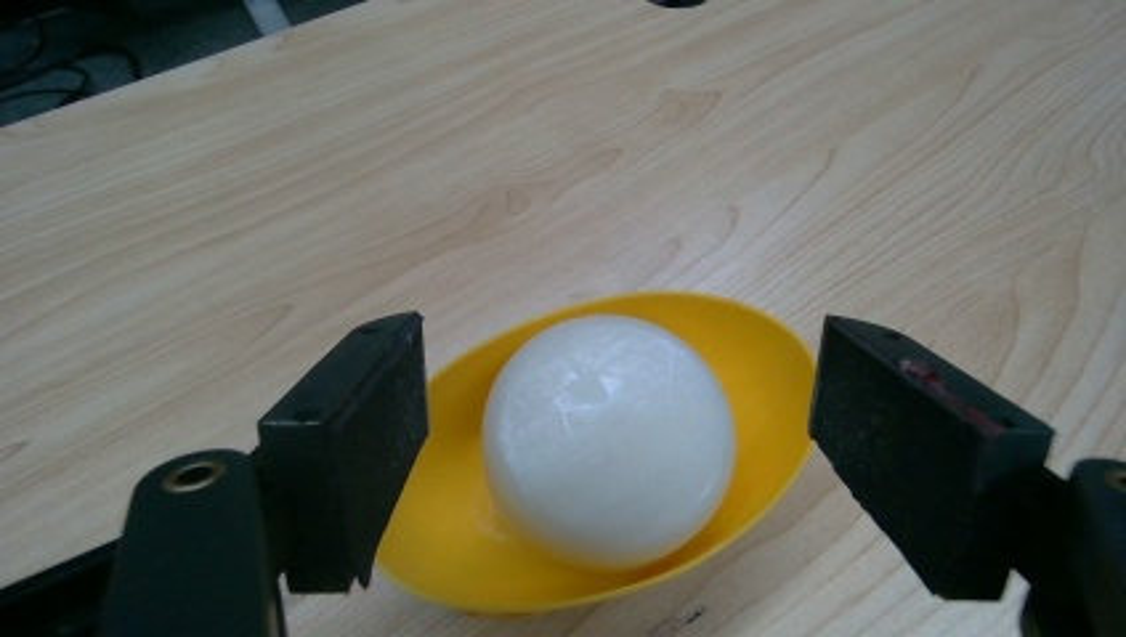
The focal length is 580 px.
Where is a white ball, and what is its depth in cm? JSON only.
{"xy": [606, 412], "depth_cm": 14.1}
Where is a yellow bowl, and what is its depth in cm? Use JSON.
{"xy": [455, 556], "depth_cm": 15.2}
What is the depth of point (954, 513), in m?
0.069
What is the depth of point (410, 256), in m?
0.245
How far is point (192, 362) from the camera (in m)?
0.219
